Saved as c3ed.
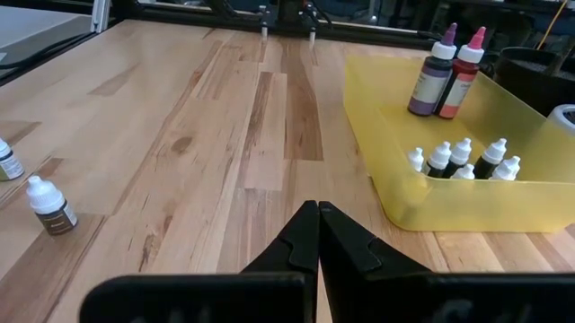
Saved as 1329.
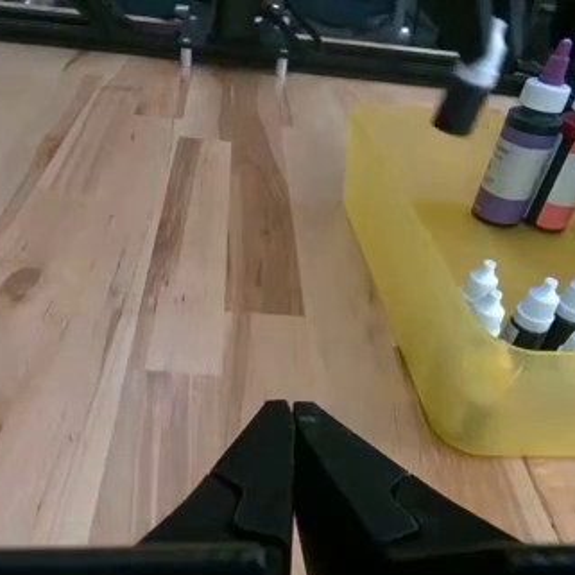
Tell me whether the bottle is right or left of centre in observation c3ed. right
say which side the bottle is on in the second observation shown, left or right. right
